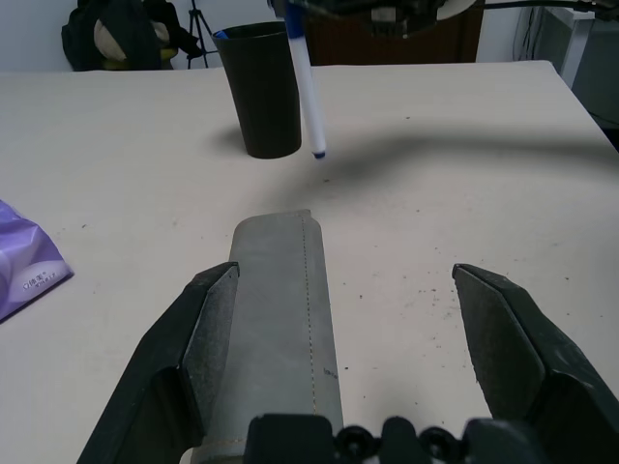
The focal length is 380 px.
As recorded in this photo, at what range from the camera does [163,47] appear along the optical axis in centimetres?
222.8

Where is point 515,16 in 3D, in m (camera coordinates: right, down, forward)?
(1.187, -1.243, 2.202)

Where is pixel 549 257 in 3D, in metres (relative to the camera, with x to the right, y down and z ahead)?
(0.150, 0.017, 0.239)

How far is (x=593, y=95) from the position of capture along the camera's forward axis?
1.58m

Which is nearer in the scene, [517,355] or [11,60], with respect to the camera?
[517,355]

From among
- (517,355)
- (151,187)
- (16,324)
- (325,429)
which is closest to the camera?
(325,429)

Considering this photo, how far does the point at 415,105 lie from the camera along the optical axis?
491 millimetres

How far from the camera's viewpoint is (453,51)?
7.779 ft

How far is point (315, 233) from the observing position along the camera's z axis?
247 mm

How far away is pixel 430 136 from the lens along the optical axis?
0.41 metres

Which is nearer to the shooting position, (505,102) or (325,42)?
(505,102)

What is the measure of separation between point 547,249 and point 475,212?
0.06 m

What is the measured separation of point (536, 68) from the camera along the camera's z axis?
22.42 inches

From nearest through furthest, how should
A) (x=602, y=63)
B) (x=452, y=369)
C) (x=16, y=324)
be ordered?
(x=452, y=369), (x=16, y=324), (x=602, y=63)

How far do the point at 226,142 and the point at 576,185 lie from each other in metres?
0.35

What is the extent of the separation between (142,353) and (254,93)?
318 millimetres

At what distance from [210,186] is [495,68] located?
19.31 inches

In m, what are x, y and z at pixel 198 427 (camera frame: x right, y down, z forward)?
(-0.024, 0.043, 0.082)

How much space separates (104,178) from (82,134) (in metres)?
0.18

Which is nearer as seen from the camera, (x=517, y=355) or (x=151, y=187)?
(x=517, y=355)

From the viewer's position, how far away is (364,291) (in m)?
0.23

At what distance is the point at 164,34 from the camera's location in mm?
2188

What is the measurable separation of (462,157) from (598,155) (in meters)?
0.11
